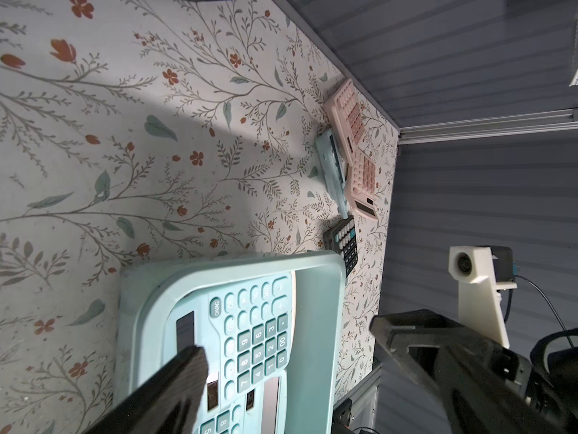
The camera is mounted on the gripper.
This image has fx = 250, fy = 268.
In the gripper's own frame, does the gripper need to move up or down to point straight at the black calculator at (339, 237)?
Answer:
In the gripper's frame, the vertical direction toward the black calculator at (339, 237) is down.
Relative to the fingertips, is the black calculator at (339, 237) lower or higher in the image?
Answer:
In the image, the black calculator at (339, 237) appears higher than the fingertips.
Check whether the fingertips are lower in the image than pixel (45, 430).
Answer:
No.
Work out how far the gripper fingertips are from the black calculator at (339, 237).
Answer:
From the fingertips, the distance to the black calculator at (339, 237) comes to 41.1 cm.
